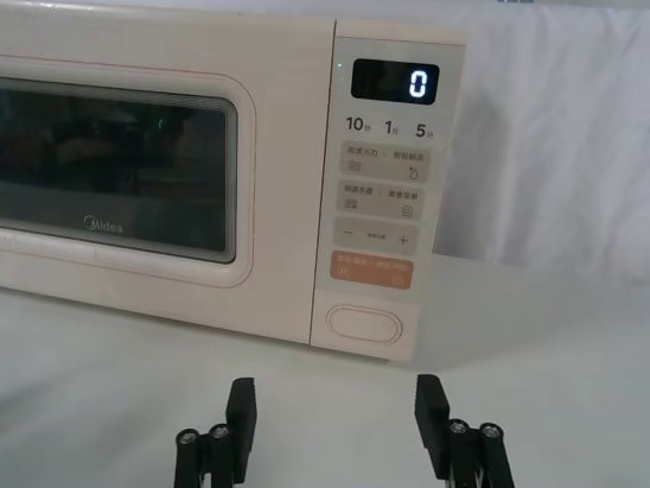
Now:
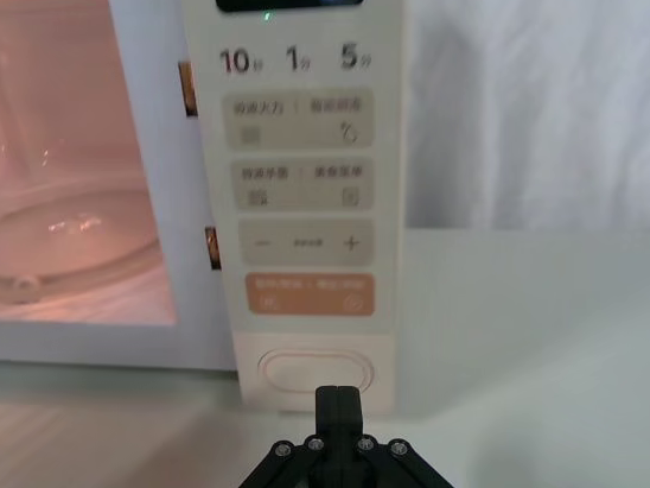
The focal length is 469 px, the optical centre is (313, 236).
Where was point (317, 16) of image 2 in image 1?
[406, 107]
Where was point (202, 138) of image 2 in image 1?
[325, 164]
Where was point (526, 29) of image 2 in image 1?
[545, 111]
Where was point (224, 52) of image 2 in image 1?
[349, 118]
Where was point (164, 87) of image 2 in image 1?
[309, 131]
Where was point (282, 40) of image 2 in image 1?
[384, 117]
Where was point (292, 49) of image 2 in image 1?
[388, 122]
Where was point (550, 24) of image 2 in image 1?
[565, 110]
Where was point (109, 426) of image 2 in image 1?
[215, 345]
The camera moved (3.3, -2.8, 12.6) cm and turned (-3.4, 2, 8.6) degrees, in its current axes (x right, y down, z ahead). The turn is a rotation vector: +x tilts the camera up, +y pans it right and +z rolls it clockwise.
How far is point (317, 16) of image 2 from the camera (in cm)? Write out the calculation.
Same point in image 1: (406, 107)
Lens distortion: small
Without the rotation = (406, 107) rotated by (3.4, -2, -8.6) degrees = (368, 66)
Parallax in x = 368 - 317 = 51 px
Pixels from centre = 368 - 313 = 55 px
Depth = (focal length * move right - pixels from centre * move ahead) / parallax = (469 * 3.3 - 55 * 12.6) / 51 = (1547.7 - 693) / 51 = 854.7 / 51 = 16.8 cm
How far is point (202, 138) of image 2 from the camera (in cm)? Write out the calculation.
Same point in image 1: (325, 164)
Lens distortion: small
Without the rotation = (325, 164) rotated by (3.4, -2, -8.6) degrees = (296, 136)
Parallax in x = 296 - 202 = 94 px
Pixels from centre = 296 - 313 = -17 px
Depth = (focal length * move right - pixels from centre * move ahead) / parallax = (469 * 3.3 - (-17) * 12.6) / 94 = (1547.7 - (-214.2)) / 94 = 1761.9 / 94 = 18.7 cm
